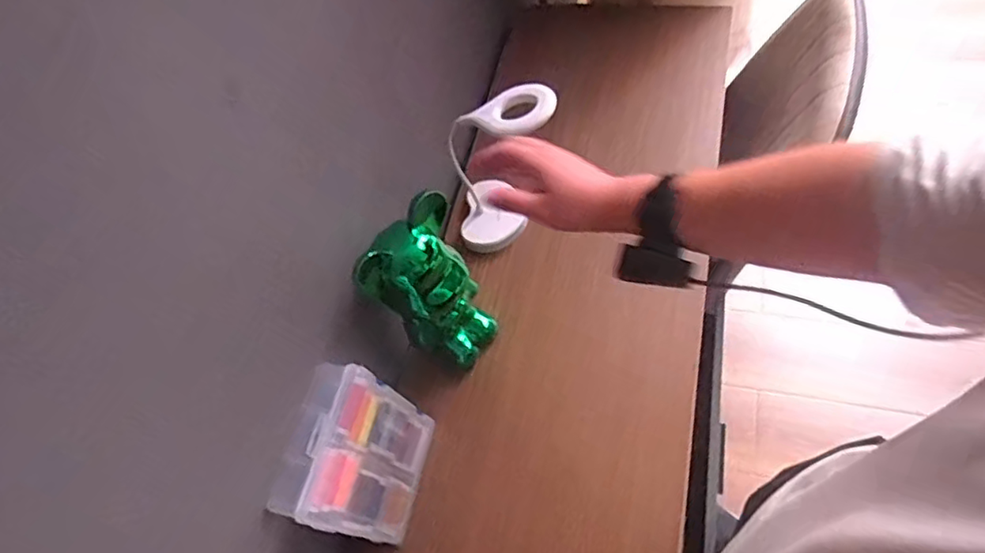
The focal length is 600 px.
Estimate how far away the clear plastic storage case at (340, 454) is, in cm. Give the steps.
Edge pixels: (370, 371), (317, 530)
Real size ≈ 19.6 cm
Size in the image = √((370 - 317)² + (530 - 371)²) = 168 px
Depth = focal length · real size / size in the image = 600 · 19.6 / 168 = 70.0 cm
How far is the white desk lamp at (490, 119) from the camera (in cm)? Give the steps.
Edge pixels: (520, 84), (477, 253)
Real size ≈ 23.7 cm
Size in the image = √((520 - 477)² + (253 - 84)²) = 174 px
Depth = focal length · real size / size in the image = 600 · 23.7 / 174 = 81.7 cm
